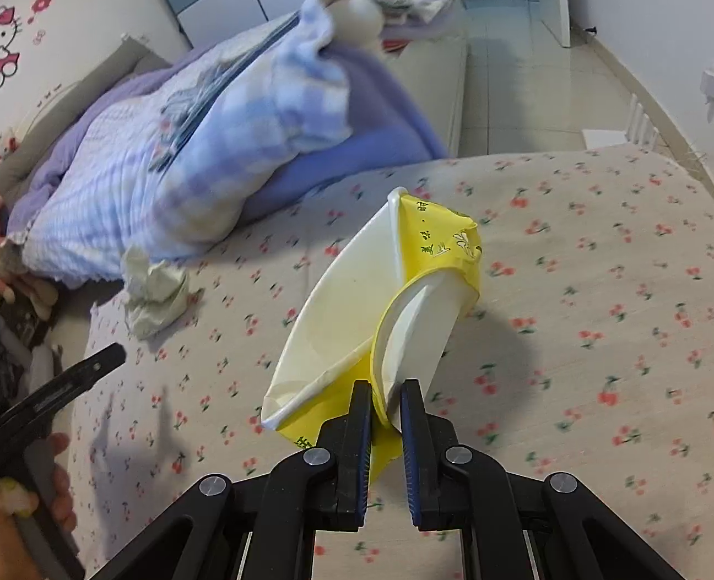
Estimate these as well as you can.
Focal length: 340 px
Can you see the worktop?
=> yes
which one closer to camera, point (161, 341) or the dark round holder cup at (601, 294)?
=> not in view
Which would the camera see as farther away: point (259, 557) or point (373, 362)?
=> point (373, 362)
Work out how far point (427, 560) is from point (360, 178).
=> 275 mm
